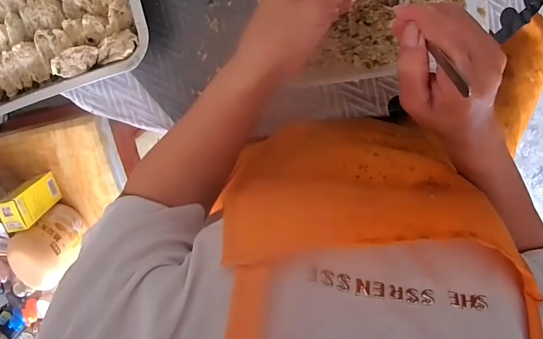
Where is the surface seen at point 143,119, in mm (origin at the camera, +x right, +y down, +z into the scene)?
(-151, -56, 439)

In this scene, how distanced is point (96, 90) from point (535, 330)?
0.48 meters

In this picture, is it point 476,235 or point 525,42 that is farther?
point 525,42

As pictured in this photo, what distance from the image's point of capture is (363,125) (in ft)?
1.27

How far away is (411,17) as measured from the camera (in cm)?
21.8

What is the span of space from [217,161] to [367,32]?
182 millimetres

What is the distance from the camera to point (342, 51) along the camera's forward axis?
0.35 m

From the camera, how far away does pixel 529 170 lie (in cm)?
112.6

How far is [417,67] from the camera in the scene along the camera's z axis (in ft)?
0.75

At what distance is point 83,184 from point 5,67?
293mm

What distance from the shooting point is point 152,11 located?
38.2cm

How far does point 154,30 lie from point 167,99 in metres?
0.08

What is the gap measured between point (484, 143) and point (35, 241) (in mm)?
625

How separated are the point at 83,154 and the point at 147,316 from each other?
51.5 cm

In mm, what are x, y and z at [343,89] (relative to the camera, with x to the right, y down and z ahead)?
(77, -85, 407)

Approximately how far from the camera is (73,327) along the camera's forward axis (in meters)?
0.17

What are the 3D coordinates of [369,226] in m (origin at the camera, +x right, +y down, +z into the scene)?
(0.057, 0.034, 0.223)

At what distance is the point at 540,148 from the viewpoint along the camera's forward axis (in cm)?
107.8

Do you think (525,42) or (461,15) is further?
(525,42)

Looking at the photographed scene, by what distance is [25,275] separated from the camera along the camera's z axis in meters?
0.53
